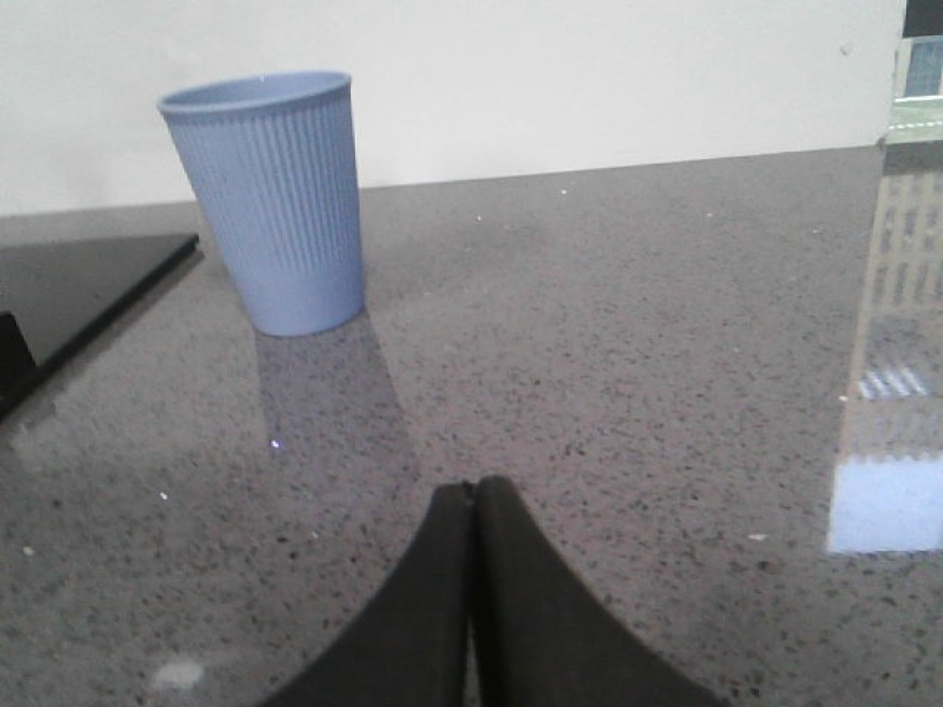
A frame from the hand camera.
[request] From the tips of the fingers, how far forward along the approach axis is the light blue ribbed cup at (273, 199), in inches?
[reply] About 7.9 in.
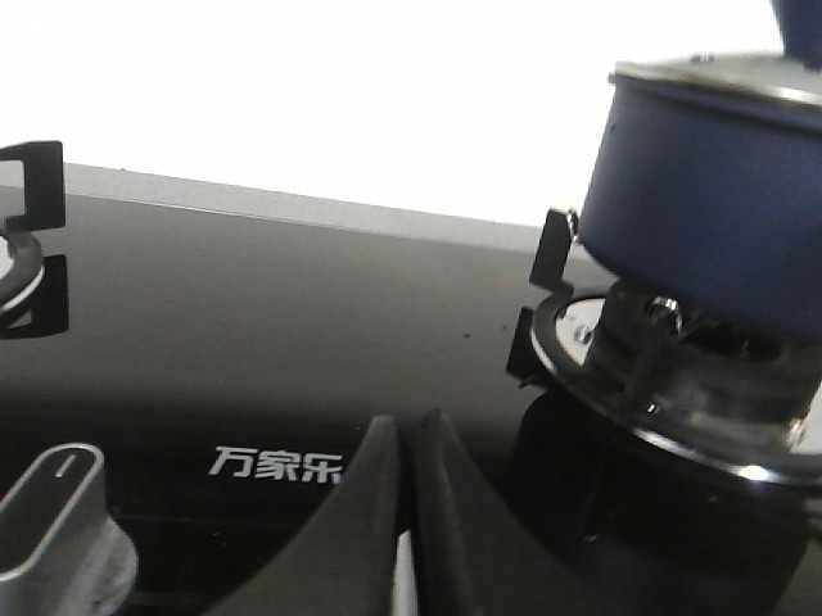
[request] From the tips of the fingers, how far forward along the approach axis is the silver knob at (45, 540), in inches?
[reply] About 0.3 in.
